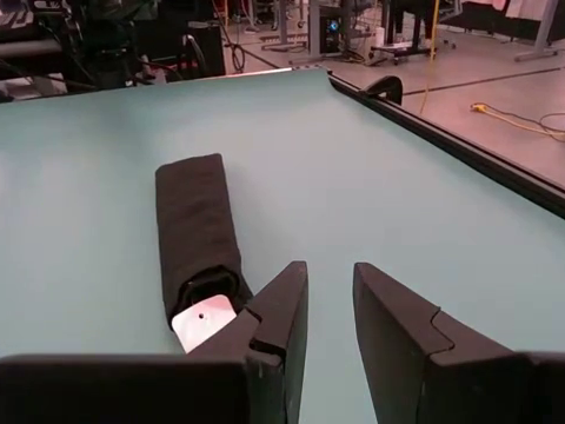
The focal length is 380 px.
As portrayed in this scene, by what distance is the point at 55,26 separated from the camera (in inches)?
22.64

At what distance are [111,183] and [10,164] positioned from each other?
0.141 meters

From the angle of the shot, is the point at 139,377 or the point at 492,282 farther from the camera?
the point at 492,282

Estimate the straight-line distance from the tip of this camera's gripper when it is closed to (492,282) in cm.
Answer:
20.5

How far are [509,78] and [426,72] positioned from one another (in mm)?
727

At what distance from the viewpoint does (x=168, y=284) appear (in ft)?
0.818

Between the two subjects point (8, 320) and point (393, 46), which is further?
point (393, 46)

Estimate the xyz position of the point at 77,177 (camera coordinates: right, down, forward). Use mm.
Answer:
(-225, -38, 420)

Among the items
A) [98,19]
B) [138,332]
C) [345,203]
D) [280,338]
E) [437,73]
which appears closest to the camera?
[280,338]

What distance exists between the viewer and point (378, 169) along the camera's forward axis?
1.363 ft

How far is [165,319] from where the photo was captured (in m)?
0.253

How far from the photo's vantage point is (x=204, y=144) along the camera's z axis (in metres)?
0.482

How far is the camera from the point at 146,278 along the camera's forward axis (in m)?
0.288

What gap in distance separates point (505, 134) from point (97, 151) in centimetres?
264.8

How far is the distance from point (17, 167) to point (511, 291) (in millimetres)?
504

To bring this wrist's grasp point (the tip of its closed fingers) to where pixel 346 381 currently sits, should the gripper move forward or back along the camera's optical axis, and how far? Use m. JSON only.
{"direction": "forward", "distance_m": 0.099}

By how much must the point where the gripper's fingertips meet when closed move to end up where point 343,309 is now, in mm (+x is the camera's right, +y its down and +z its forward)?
(28, 46, 145)

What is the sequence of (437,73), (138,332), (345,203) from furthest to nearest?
(437,73), (345,203), (138,332)

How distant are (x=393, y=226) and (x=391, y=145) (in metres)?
0.171

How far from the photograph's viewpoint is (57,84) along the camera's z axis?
0.660 meters

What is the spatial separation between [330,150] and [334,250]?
0.617 feet

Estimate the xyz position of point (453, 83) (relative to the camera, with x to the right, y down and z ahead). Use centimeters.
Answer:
(146.9, -110.4, 324.6)

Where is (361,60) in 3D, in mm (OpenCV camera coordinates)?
(743, -1411, 3558)

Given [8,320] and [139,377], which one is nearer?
[139,377]

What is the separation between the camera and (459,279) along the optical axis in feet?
0.870

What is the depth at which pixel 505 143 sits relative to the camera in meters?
2.368

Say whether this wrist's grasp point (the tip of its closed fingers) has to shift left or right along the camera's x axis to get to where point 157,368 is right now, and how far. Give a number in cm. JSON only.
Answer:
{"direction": "left", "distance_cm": 2.4}
